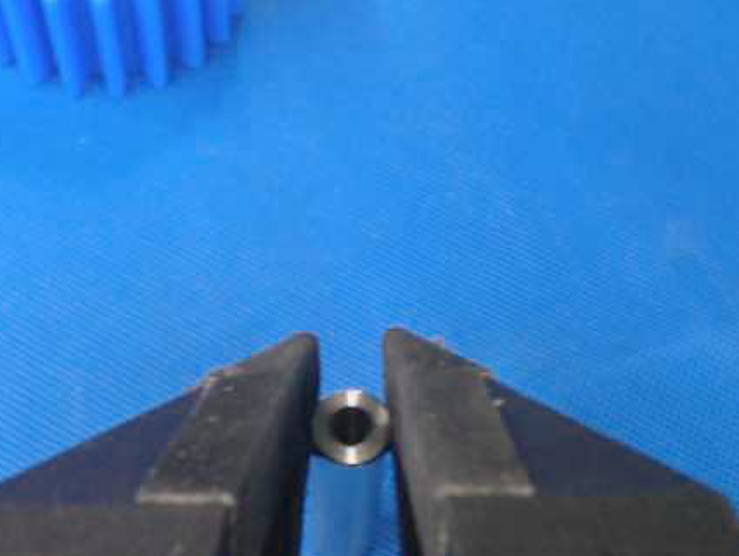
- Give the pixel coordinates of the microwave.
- This photo doesn't show any microwave.
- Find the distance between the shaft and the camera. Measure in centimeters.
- 15.3 centimeters
